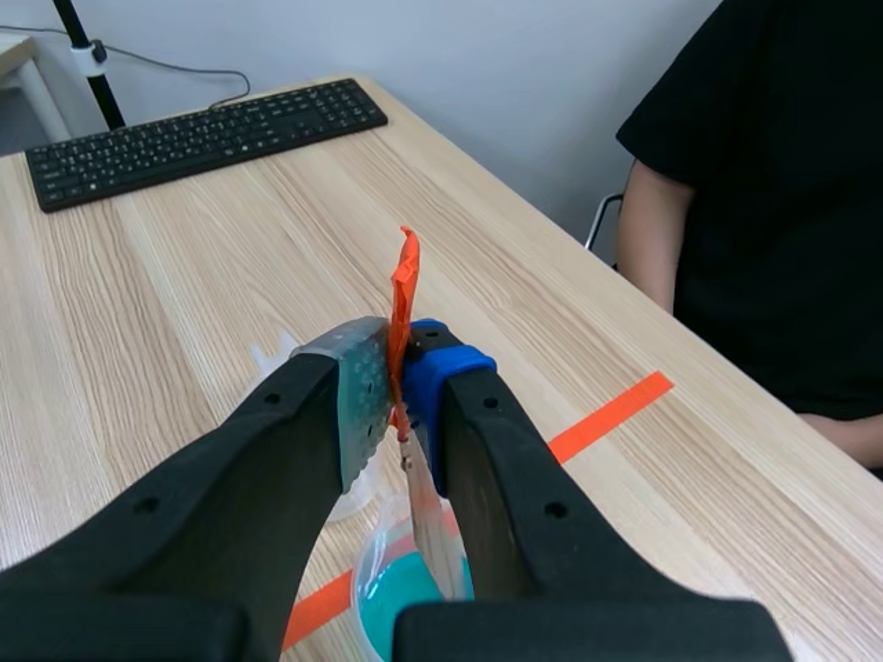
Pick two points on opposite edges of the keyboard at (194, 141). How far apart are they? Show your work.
Physical size ≈ 42.2 cm
Opposite edges: (32, 182), (371, 98)
Size in the image = √((371 − 32)² + (182 − 98)²) = 349 px
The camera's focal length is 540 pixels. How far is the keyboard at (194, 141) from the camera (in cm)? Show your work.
Depth = focal length × physical size ÷ size in the image = 540 × 42.2 ÷ 349 = 65.3 cm
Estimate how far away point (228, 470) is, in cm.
7.0
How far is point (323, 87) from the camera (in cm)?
76.4
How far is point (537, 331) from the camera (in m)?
0.50
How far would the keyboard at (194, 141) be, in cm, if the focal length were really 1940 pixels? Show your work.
Depth = focal length × physical size ÷ size in the image = 1940 × 42.2 ÷ 349 = 234.6 cm
